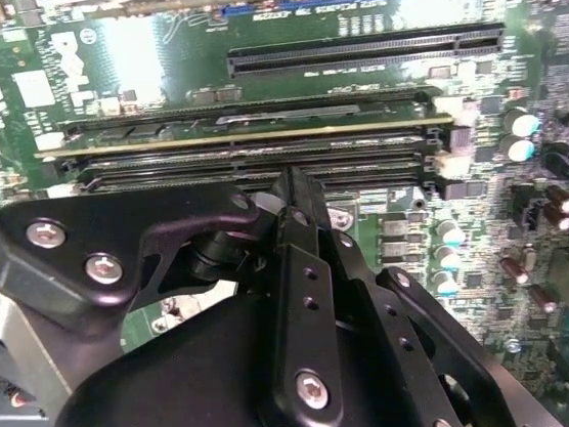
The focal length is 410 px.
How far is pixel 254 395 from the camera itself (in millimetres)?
65

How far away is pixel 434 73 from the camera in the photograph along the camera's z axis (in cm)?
14.5

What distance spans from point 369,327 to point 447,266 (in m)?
0.099

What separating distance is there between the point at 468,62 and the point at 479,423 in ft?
0.376

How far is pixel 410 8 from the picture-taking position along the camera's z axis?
13.7 cm

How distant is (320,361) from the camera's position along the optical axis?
2.71 inches

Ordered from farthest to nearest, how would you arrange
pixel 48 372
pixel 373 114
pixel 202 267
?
1. pixel 373 114
2. pixel 202 267
3. pixel 48 372

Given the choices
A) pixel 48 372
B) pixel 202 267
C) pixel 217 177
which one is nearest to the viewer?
pixel 48 372

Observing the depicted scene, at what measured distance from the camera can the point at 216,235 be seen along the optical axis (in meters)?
0.104

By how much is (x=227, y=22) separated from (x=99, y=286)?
0.110 meters

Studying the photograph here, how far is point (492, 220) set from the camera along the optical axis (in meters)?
0.174

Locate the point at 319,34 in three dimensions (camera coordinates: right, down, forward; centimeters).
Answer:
(1.2, -6.2, 14.1)

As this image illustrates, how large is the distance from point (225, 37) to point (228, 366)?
11.6cm

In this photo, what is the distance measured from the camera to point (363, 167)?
0.163 meters

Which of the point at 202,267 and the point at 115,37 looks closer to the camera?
the point at 202,267

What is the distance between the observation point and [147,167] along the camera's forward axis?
6.49 inches

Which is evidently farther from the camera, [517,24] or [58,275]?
[517,24]

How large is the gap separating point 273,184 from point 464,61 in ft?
0.262

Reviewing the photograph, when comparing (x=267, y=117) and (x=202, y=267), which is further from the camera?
(x=267, y=117)

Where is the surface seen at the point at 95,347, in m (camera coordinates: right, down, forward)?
(-0.032, 0.023, 0.066)

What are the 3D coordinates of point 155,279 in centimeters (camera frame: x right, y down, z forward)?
(-3.0, 1.5, 9.3)

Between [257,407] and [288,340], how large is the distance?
12mm

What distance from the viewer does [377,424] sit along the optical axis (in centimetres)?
7.2
